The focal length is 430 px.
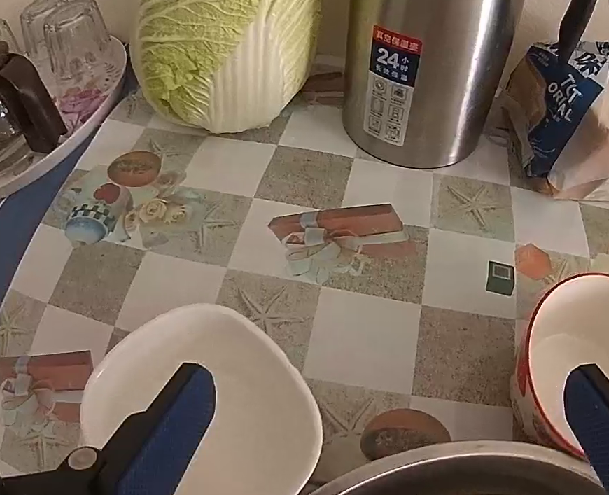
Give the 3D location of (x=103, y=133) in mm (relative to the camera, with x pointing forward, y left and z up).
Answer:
(377, 201, 108)

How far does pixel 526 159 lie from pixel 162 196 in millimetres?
305

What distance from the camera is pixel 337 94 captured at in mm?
402

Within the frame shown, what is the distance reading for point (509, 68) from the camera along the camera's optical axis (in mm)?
345

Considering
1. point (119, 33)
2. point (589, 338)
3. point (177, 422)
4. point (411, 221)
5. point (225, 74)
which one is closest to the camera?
point (177, 422)

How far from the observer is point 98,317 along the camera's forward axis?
279mm

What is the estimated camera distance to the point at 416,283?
0.925ft

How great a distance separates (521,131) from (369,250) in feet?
0.590

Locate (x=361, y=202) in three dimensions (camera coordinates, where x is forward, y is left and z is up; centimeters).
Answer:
(32.4, -4.3, 3.4)

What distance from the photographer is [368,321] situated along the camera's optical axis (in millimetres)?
271

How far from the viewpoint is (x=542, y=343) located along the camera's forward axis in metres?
0.247

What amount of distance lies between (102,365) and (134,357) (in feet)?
0.061

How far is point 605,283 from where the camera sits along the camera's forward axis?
0.210m

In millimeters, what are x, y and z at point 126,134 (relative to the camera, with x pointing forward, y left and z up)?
(375, 173, 104)

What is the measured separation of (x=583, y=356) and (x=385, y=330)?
0.140 metres

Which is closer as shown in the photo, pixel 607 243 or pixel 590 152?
pixel 590 152

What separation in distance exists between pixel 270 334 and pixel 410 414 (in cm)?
10.0

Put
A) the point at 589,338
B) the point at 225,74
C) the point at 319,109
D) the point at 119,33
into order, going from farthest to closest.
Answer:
the point at 119,33
the point at 319,109
the point at 225,74
the point at 589,338

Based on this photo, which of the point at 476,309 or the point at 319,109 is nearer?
the point at 476,309

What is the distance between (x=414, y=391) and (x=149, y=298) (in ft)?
0.612

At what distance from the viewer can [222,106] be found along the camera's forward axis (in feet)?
1.020

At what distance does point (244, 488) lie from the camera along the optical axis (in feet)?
0.571

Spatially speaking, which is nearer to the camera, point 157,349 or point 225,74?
point 157,349
